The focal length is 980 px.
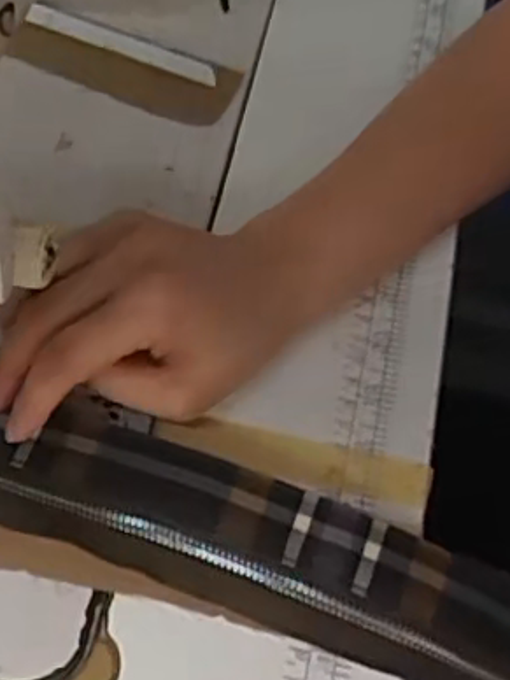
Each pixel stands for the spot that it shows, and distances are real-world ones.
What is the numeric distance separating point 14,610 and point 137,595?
1.75 inches

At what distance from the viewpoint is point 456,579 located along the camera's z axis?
1.190 feet

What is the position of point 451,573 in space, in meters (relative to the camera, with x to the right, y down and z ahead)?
(0.071, 0.084, 0.362)

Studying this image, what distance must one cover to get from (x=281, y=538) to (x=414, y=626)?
55mm

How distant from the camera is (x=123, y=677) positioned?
34.3cm

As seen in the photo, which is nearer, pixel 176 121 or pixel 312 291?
pixel 312 291

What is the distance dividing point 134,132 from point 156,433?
15.7 cm

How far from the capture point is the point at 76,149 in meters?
0.451

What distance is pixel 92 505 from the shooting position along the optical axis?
36.2cm

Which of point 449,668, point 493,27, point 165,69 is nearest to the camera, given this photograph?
point 449,668

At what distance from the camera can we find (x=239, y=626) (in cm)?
35.1

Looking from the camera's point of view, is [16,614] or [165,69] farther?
[165,69]

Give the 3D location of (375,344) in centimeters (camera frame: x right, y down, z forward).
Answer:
(5.0, 0.2, 40.5)

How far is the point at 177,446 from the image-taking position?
0.373m

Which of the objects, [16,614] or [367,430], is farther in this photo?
[367,430]

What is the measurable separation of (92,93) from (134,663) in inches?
10.31

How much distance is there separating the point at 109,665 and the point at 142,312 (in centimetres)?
12.4

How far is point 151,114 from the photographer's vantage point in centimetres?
46.5

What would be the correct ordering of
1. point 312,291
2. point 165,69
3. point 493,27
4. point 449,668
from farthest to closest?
point 165,69 > point 493,27 > point 312,291 > point 449,668

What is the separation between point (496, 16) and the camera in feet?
1.416

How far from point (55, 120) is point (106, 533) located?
20.5cm

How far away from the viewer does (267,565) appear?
354 millimetres

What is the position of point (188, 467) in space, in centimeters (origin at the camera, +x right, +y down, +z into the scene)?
(-2.5, 4.7, 36.3)
